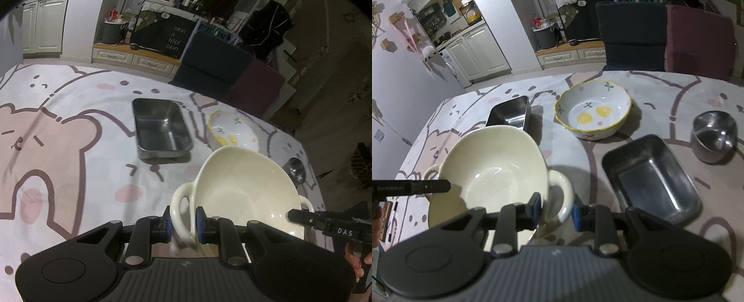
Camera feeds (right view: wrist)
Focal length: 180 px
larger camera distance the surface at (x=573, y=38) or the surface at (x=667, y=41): surface at (x=573, y=38)
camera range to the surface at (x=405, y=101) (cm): 74.8
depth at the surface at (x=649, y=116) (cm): 32.1
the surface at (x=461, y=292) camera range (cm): 3.2
